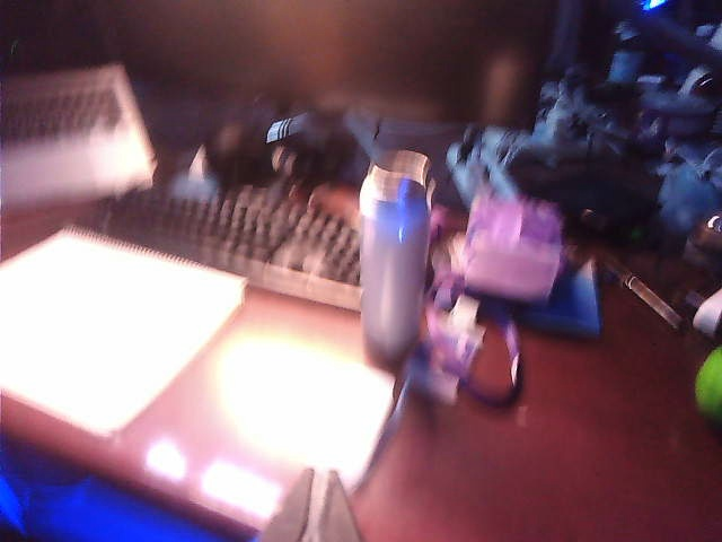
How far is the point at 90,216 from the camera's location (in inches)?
30.42

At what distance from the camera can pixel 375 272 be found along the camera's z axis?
495mm

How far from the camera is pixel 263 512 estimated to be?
405 mm

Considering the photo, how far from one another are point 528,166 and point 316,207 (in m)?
0.400

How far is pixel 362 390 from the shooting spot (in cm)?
49.7

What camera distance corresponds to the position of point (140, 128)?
0.879m

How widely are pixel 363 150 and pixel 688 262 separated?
0.532m

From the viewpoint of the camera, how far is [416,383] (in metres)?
0.511

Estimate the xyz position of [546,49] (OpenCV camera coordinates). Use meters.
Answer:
(0.231, -0.294, 0.677)

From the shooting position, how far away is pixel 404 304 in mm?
515

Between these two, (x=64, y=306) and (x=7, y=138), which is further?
(x=7, y=138)

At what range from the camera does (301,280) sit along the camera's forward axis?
24.73 inches

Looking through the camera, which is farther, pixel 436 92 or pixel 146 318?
pixel 436 92

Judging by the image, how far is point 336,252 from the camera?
66.0cm

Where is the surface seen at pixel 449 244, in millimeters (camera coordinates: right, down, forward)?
(111, -39, 718)

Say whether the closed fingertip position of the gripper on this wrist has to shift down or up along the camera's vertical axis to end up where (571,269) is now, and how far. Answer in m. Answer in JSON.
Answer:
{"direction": "up", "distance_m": 0.042}

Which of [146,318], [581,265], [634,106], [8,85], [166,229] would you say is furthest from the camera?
[634,106]

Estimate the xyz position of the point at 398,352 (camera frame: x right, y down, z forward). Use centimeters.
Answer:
(3.0, 8.7, 55.1)

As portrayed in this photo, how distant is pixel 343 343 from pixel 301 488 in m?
0.479

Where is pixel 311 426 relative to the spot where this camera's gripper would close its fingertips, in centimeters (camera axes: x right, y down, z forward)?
(-4.4, 10.2, 37.3)

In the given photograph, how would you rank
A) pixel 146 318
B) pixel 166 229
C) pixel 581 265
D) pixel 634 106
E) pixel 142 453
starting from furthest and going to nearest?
pixel 634 106 > pixel 166 229 > pixel 581 265 > pixel 146 318 > pixel 142 453

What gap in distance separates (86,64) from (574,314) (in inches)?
34.58

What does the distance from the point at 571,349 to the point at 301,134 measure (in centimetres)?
59.9

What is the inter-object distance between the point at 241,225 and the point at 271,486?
1.264ft

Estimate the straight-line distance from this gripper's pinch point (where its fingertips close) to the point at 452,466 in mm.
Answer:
376

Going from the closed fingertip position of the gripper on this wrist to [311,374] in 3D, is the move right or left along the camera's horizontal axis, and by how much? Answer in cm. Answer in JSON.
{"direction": "left", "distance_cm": 5.1}

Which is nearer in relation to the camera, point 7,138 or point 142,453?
point 142,453
